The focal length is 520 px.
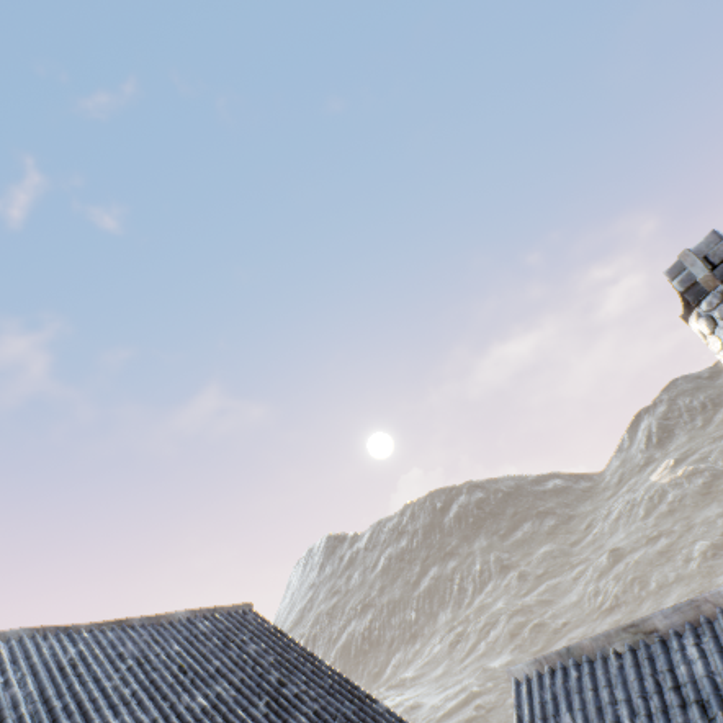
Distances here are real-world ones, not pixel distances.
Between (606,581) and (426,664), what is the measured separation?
85.0 ft

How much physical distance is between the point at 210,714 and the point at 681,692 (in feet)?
19.0

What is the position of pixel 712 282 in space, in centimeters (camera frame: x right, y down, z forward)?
(245, -55, 403)

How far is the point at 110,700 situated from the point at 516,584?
78978 millimetres

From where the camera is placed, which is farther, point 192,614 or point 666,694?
point 192,614

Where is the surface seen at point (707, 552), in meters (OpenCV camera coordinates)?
(32.06, 18.14, 52.92)

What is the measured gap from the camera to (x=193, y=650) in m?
8.83

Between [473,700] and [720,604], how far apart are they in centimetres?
4902

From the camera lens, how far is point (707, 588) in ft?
156

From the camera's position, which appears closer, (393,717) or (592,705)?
(592,705)

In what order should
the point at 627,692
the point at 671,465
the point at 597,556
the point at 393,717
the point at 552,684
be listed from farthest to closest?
the point at 671,465 → the point at 597,556 → the point at 393,717 → the point at 552,684 → the point at 627,692

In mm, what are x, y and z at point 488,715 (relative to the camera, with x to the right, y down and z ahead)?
(9903, 28863, 43267)

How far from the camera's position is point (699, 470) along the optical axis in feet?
242

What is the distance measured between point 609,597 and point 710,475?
82.4 ft

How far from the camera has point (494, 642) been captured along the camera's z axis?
61983 mm

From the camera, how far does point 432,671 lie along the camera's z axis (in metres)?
66.2

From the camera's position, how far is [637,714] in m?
6.05

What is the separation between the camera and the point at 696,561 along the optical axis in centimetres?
5248

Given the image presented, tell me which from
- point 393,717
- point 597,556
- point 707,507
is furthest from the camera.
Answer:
point 597,556

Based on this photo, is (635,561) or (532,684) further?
(635,561)

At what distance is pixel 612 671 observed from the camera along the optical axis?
660 centimetres

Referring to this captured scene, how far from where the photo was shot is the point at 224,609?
10.6 meters

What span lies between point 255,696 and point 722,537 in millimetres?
61058
